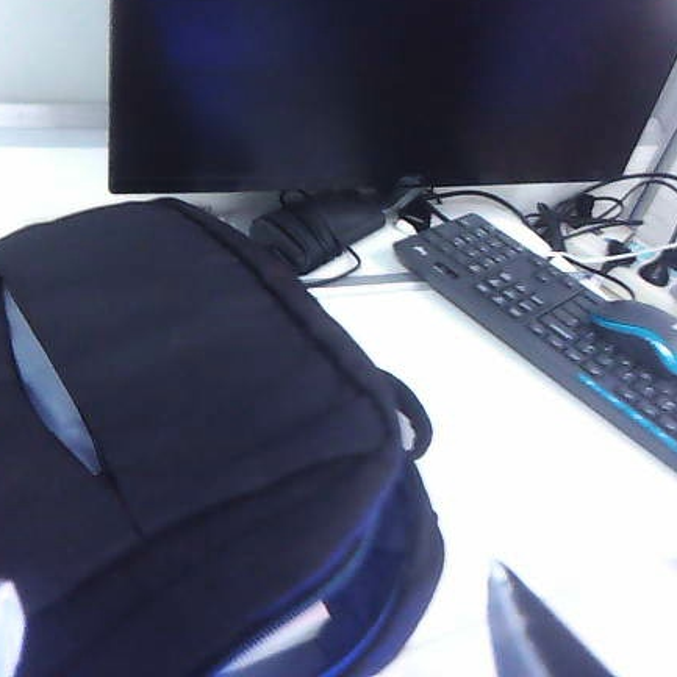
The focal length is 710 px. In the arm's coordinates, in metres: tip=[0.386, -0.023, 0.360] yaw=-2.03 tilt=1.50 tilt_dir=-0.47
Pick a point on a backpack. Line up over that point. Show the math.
Backpack: pixel (116, 429)
Spot straight below the gripper: below the picture
Gap right in the picture ≈ -0.059 m
Gap up in the picture ≈ 0.180 m
Picture right, in the arm's axes = (cos(yaw), sin(yaw)) = (cos(-2.03), sin(-2.03)) = (-0.443, -0.896)
Picture up, in the arm's axes = (-sin(yaw), cos(yaw)) = (0.896, -0.443)
Move = gap right × picture right + gap up × picture up = -0.059 × (-0.443, -0.896) + 0.180 × (0.896, -0.443) = (0.187, -0.027) m
Goal = tip + move = (0.386, -0.023) + (0.187, -0.027) = (0.573, -0.050) m
Length of the move = √(0.187² + (-0.027)²) = 0.189 m
Lined up before the move (within 0.02 m)? 0.189 ≥ 0.02, so no
